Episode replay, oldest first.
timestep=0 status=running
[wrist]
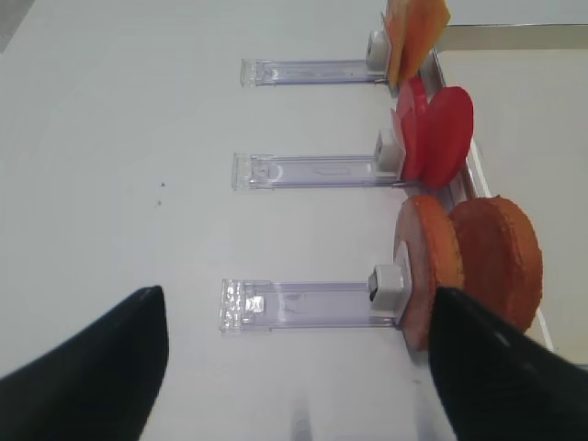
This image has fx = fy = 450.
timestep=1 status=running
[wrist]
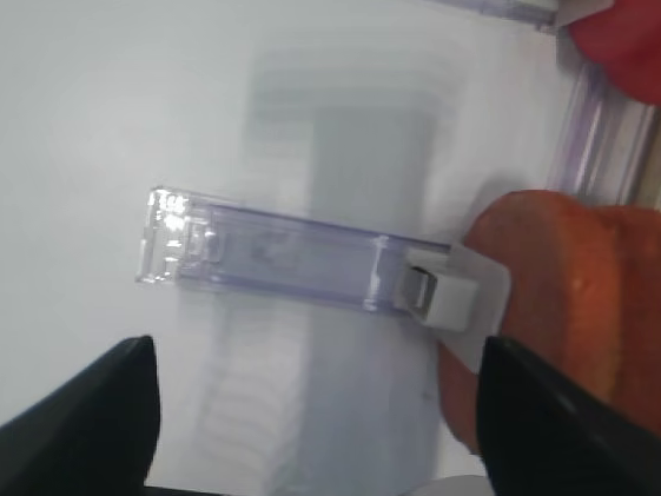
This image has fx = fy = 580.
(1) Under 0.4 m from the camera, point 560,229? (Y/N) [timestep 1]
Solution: Y
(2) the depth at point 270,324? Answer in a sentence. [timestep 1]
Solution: The depth of point 270,324 is 0.248 m.
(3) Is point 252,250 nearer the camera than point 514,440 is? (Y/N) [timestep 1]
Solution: N
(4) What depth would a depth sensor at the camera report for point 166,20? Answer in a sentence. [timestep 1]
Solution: The distance from the camera to point 166,20 is 0.218 m.
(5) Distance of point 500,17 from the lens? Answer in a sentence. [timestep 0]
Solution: Point 500,17 sits 0.535 m from the camera.
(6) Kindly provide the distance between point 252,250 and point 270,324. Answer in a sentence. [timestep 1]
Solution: The straight-line distance between point 252,250 and point 270,324 is 0.033 m.
